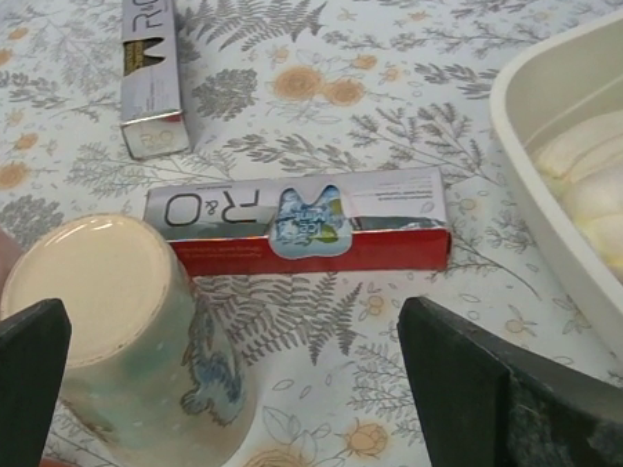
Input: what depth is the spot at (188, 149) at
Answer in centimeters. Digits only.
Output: 46.0
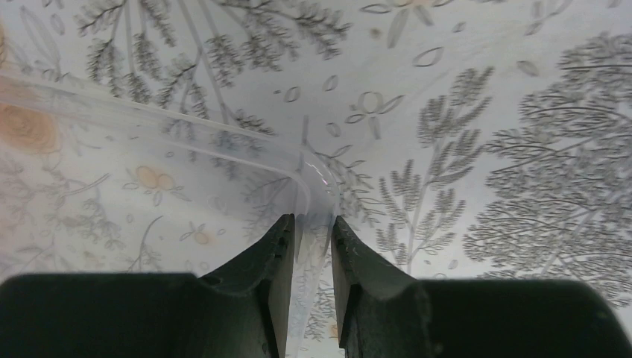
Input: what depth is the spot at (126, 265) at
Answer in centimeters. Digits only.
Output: 20.2
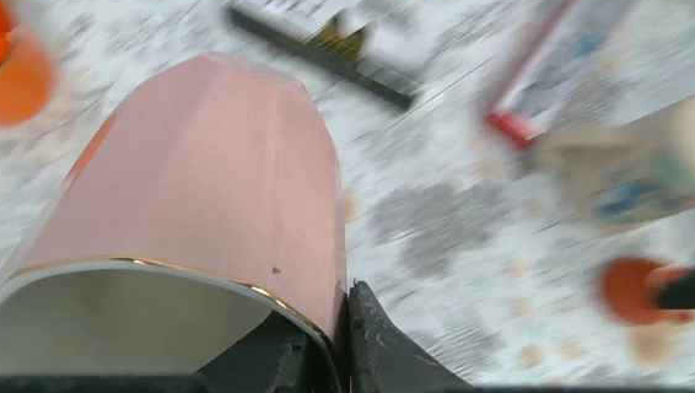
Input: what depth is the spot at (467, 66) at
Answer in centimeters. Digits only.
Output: 51.8
